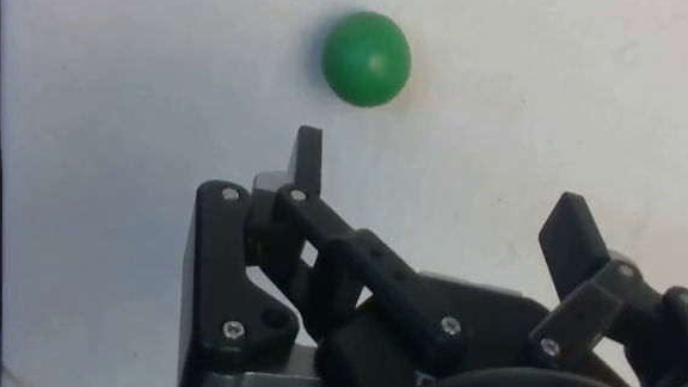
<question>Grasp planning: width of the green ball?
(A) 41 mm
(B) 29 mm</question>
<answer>A</answer>
